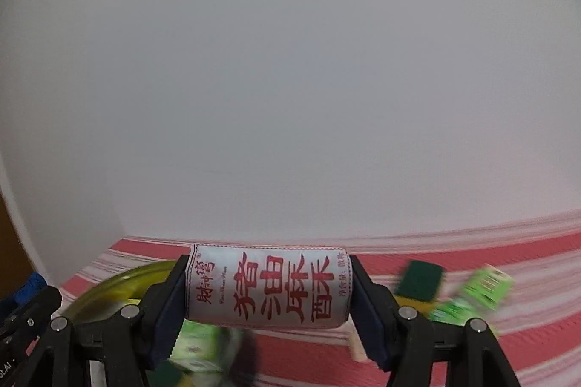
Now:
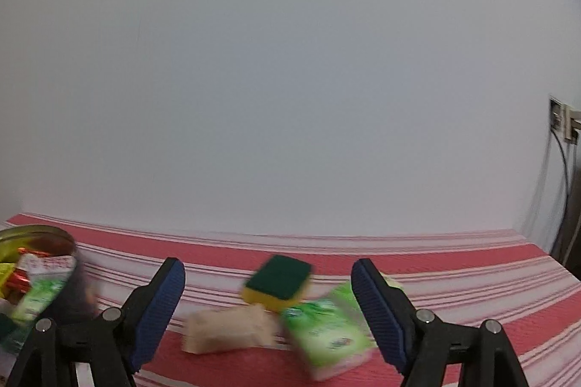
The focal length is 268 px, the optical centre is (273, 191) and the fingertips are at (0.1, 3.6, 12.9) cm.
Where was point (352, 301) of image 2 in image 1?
[478, 298]
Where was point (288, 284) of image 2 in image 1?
[427, 287]
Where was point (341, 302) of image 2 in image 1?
[471, 300]
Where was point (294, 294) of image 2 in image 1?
[433, 296]
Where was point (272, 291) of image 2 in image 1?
[418, 295]
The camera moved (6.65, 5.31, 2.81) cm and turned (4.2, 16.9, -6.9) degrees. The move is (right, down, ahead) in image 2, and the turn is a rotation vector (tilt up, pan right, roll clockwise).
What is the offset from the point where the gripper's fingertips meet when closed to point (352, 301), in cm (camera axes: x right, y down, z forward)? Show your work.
In image 1: (478, 298)
Lens distortion: too large to triangulate
Depth ≈ 20.8 cm
Right of the camera ≈ 6.7 cm
Down from the camera ≈ 9.4 cm
Offset = (right, down, depth) - fingertips = (6.7, 9.4, 20.8) - (0.1, 3.6, 12.9) = (6.6, 5.8, 7.9) cm
If I closed now, would that point be between the fingertips? no
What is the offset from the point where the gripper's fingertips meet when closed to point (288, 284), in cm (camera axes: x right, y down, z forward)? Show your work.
In image 1: (427, 287)
Lens distortion: too large to triangulate
Depth ≈ 24.6 cm
Right of the camera ≈ 1.4 cm
Down from the camera ≈ 8.9 cm
Offset = (right, down, depth) - fingertips = (1.4, 8.9, 24.6) - (0.1, 3.6, 12.9) = (1.3, 5.3, 11.7) cm
If I closed now, would that point be between the fingertips? no
